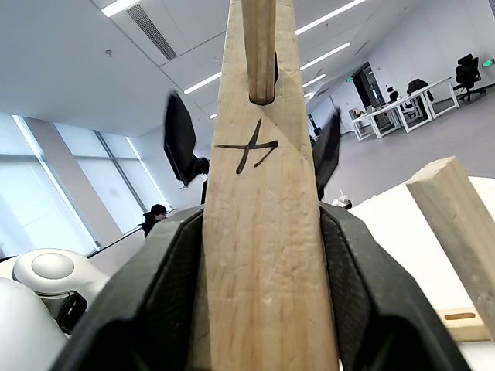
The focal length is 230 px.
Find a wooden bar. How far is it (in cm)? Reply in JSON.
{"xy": [258, 11], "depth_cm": 7.8}
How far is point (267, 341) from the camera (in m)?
0.07
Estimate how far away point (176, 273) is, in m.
0.06
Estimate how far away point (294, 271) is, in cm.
7.4
